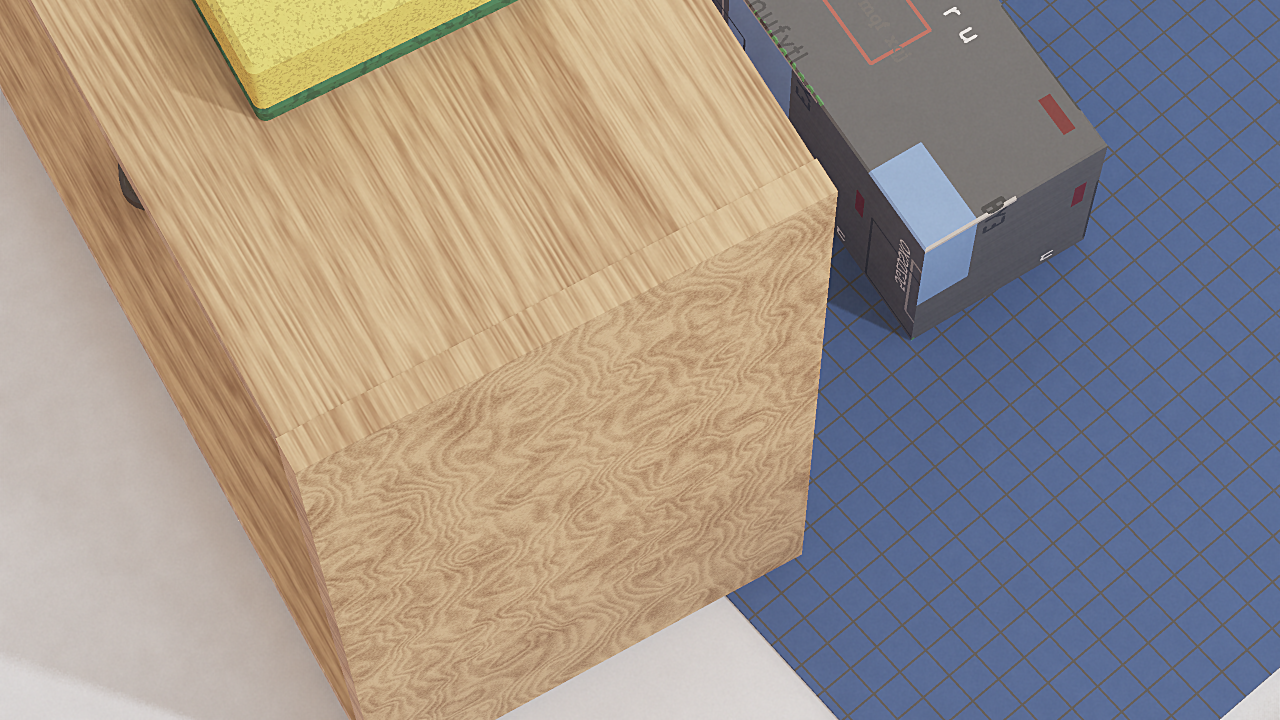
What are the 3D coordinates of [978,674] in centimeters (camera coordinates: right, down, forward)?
(10.9, 10.2, 115.0)

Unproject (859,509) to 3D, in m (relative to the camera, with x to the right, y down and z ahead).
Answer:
(0.072, 0.049, 1.172)

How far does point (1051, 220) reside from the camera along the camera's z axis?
117.1 cm

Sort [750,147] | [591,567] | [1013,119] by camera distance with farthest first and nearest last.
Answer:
1. [1013,119]
2. [591,567]
3. [750,147]

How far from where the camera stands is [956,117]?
3.754 ft

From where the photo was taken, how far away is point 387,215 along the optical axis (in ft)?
2.976

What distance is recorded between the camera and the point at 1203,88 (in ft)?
4.034

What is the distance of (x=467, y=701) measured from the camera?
111.3 centimetres

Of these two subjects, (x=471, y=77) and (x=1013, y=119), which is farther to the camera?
(x=1013, y=119)

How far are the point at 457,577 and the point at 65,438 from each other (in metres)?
0.228

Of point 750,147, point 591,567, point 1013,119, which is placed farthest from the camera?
point 1013,119

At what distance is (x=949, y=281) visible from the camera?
116.5cm

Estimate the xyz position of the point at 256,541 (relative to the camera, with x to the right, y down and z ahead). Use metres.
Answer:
(-0.125, 0.059, 1.158)

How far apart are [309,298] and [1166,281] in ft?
1.315

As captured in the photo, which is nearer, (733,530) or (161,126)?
(161,126)

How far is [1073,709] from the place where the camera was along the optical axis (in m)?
1.145

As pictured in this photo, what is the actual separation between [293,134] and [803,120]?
295 mm

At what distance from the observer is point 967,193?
113.4 centimetres

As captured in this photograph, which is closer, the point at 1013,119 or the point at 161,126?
the point at 161,126

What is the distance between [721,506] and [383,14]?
0.789ft

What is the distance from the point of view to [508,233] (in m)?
0.905

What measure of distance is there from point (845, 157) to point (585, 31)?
0.787ft

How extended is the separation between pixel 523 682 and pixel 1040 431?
7.68 inches
